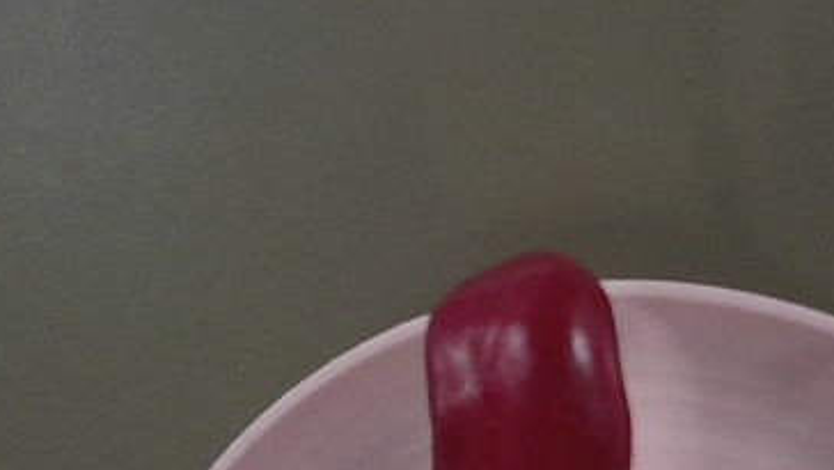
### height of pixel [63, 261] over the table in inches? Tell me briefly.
Relative to the table, the height of pixel [63, 261] is 0.0 inches.

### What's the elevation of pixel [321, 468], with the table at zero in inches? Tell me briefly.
Relative to the table, the height of pixel [321, 468] is 0.7 inches.

